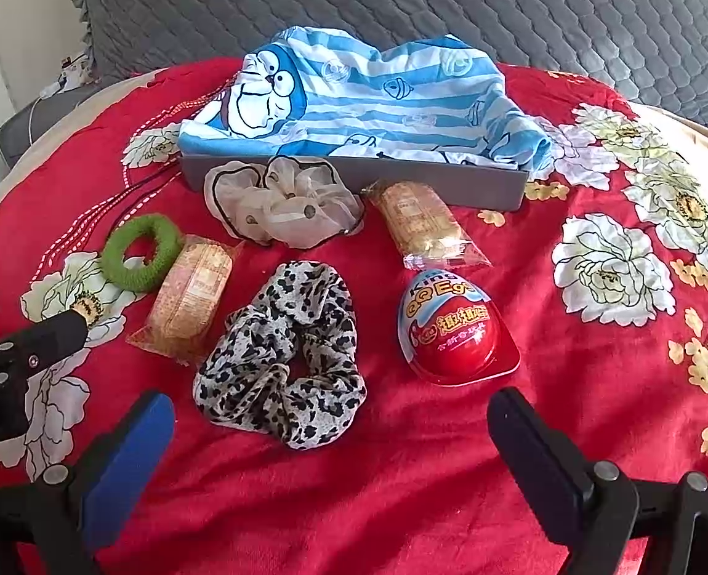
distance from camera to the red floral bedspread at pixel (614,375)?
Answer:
0.173 m
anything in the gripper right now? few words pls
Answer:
Nothing, jaws are open and empty
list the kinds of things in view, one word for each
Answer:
Scrunchies, snacks, egg, box, cloth, bedspread, gripper
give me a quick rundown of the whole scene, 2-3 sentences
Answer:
A red bedspread with big pale flowers has a few small items laid out on it: a leopard-print scrunchie, a sheer cream one, a fuzzy green ring, two wrapped snacks and a red egg-shaped package. Behind them is a grey box with a blue and white striped cartoon cloth in it. Dark gripper jaws reach in from the bottom corners.
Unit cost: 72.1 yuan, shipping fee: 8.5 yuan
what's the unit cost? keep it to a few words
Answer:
72.1 yuan
